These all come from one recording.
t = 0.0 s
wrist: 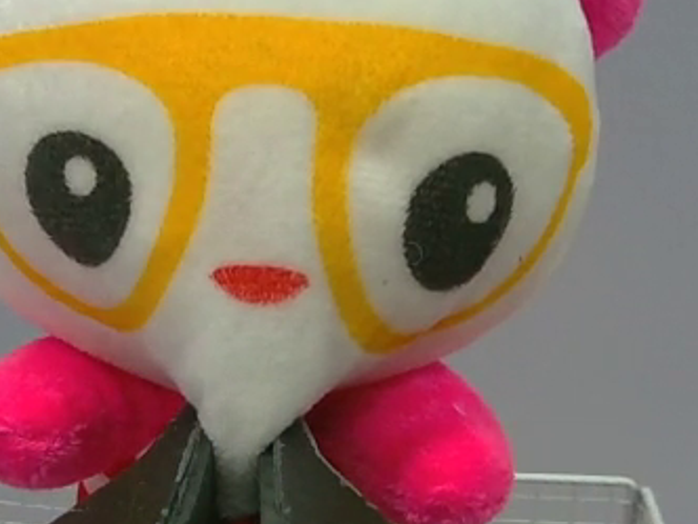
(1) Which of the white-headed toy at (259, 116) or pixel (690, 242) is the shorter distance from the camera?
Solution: the white-headed toy at (259, 116)
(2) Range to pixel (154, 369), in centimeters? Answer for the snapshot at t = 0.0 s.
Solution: 12.1 centimetres
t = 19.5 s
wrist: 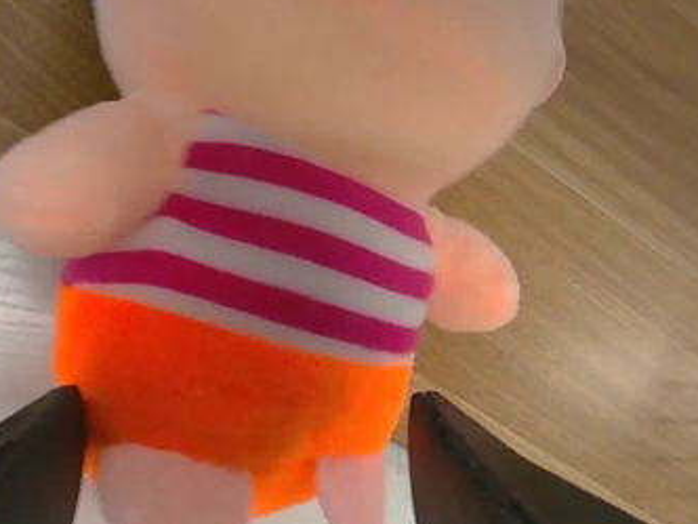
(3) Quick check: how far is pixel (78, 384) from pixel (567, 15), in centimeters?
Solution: 19.8 centimetres
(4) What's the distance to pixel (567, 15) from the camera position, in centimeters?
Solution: 27.1 centimetres
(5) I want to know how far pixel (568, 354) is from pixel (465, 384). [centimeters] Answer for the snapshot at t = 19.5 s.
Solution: 3.7 centimetres
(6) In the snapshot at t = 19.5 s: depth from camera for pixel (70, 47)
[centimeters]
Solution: 21.1 centimetres
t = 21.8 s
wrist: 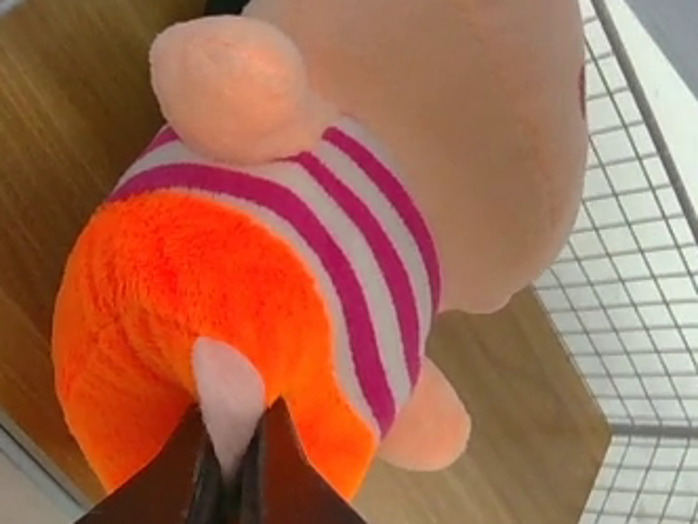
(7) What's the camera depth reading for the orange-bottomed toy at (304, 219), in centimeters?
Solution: 14.7 centimetres
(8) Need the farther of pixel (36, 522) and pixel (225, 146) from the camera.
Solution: pixel (36, 522)
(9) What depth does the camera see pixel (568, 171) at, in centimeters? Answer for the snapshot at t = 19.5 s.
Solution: 26.5 centimetres
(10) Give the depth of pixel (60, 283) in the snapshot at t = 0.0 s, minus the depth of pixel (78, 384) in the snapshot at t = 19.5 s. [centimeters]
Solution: -2.8 centimetres
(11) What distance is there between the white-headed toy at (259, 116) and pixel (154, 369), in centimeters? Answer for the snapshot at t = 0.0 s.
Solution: 4.2 centimetres
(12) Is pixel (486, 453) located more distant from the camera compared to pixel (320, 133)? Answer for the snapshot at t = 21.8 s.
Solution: yes
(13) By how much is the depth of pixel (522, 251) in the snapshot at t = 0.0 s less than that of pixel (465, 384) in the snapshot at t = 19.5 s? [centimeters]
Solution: 11.6 centimetres
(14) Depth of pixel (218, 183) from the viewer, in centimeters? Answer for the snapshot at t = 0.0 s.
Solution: 10.8 centimetres
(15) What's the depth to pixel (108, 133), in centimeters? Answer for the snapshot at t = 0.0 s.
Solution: 10.6 centimetres
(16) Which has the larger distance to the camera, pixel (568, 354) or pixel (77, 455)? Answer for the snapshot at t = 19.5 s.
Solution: pixel (568, 354)
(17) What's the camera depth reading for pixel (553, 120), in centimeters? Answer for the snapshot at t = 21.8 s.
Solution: 18.2 centimetres
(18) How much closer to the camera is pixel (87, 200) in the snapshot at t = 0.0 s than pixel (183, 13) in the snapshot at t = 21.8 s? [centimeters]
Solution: 12.1 centimetres
